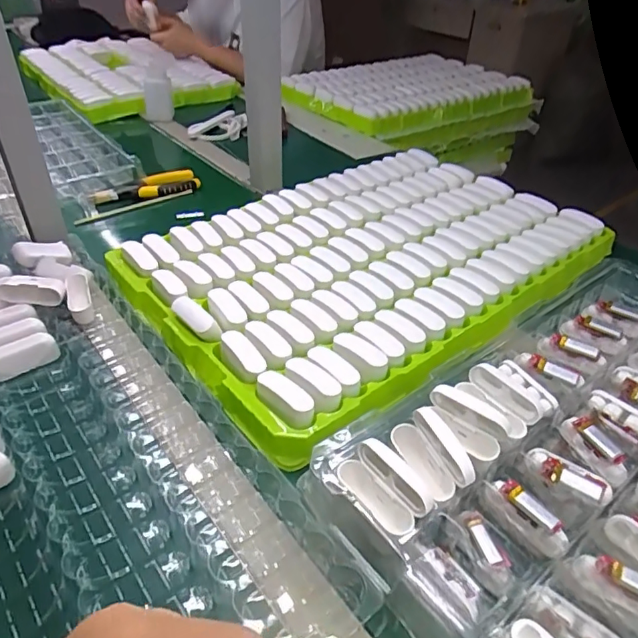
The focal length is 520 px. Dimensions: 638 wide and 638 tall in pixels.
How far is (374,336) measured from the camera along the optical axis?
530mm

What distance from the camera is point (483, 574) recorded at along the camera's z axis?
35.3 centimetres

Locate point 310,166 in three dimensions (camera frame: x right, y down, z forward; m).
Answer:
(-0.018, -0.320, 1.079)

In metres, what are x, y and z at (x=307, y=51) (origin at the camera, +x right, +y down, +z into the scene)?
(-0.029, -0.691, 1.332)

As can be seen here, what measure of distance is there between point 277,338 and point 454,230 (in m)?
0.304

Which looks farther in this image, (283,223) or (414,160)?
(414,160)

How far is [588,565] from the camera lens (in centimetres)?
34.1

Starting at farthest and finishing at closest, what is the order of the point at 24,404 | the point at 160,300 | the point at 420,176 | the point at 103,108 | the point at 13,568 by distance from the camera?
1. the point at 103,108
2. the point at 420,176
3. the point at 160,300
4. the point at 24,404
5. the point at 13,568

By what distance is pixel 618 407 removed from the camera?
1.437 ft

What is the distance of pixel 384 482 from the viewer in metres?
0.364

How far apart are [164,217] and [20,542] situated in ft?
1.897

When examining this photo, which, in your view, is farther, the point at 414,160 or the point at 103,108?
the point at 103,108

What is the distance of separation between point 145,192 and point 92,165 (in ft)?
0.356

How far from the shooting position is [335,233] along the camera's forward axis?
67.8cm

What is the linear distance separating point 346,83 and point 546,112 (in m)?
1.539

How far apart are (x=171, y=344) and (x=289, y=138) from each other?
67.5 cm

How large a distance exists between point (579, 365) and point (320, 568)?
11.76 inches

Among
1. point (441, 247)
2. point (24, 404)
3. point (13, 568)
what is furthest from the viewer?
point (441, 247)

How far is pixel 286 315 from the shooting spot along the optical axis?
55.5 cm

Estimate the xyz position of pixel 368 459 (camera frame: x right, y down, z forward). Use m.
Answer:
(0.035, 0.101, 0.372)

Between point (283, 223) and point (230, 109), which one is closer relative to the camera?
point (283, 223)

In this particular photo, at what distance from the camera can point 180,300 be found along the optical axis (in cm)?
55.4

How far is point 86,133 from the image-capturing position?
0.961m
